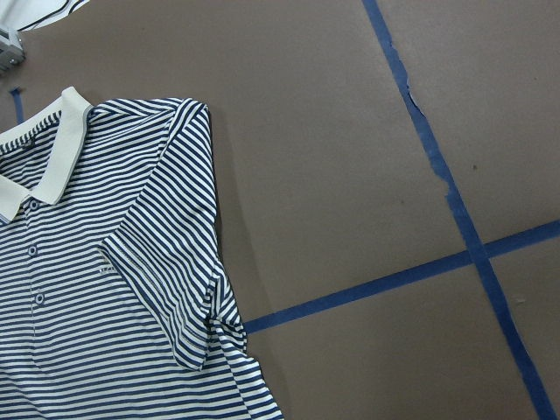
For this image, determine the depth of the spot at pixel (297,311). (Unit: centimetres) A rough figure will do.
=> I'd estimate 31 centimetres.
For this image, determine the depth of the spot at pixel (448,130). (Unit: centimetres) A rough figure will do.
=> I'd estimate 30 centimetres.
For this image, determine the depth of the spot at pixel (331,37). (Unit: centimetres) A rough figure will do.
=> I'd estimate 35 centimetres.
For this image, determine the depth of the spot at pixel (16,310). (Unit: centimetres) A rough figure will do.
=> I'd estimate 42 centimetres.
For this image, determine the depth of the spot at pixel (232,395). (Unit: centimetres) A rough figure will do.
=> I'd estimate 32 centimetres.
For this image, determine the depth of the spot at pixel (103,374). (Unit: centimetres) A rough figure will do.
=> I'd estimate 36 centimetres.
